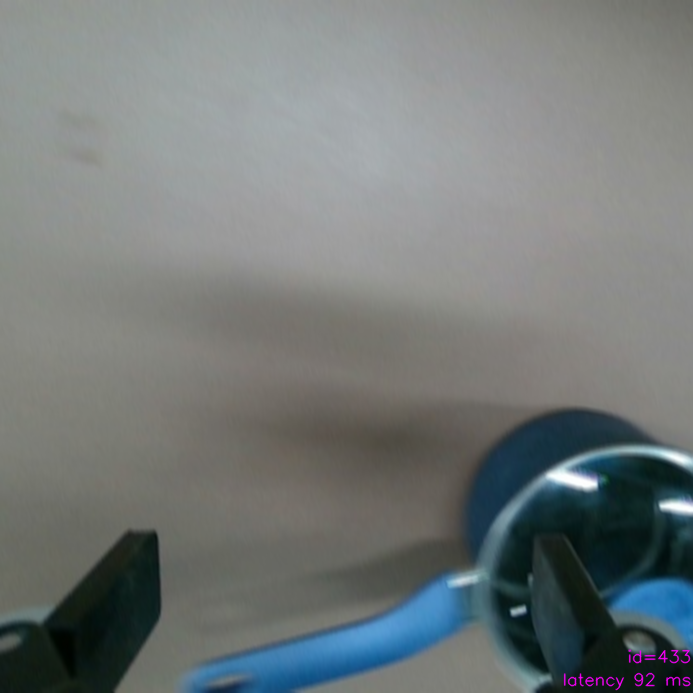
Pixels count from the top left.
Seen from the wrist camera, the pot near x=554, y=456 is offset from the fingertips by 110 mm right.
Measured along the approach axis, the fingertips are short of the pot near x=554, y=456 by 216 mm.
